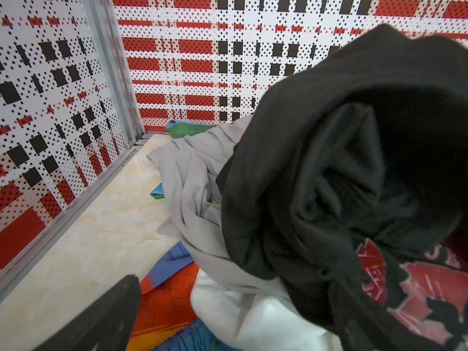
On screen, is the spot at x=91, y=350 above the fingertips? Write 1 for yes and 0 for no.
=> 0
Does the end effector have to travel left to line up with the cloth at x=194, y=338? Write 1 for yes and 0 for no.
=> 1
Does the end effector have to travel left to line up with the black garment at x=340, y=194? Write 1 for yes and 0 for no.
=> 0
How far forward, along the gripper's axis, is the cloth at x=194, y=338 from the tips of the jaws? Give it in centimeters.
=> roughly 2.1 cm
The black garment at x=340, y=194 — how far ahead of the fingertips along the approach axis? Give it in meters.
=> roughly 0.012 m
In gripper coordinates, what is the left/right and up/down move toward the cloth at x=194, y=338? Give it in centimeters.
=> left by 2.9 cm, down by 8.5 cm
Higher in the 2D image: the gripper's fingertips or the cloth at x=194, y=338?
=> the gripper's fingertips
